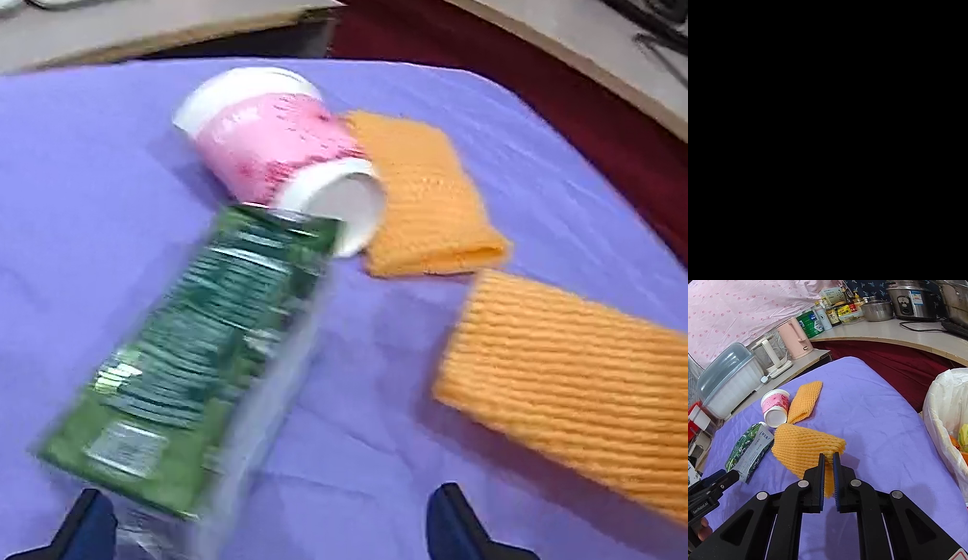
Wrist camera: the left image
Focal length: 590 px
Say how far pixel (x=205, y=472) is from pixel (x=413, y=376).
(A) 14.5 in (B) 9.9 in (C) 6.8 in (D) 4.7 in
(D) 4.7 in
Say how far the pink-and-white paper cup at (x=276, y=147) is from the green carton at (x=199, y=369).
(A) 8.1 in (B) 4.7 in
(B) 4.7 in
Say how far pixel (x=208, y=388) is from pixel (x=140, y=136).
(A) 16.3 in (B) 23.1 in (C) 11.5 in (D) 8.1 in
(D) 8.1 in
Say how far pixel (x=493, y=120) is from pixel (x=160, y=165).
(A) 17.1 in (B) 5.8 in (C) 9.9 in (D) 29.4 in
(C) 9.9 in
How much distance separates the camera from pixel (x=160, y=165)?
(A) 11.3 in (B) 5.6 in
(A) 11.3 in
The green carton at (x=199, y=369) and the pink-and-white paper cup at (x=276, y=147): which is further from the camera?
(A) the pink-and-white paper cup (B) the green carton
(A) the pink-and-white paper cup
